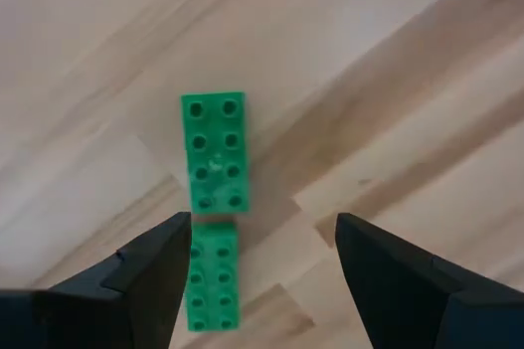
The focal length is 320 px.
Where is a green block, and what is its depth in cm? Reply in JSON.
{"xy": [213, 110], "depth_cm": 16.1}
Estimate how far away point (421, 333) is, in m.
0.07
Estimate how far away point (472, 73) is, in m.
0.18
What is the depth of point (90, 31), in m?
0.16
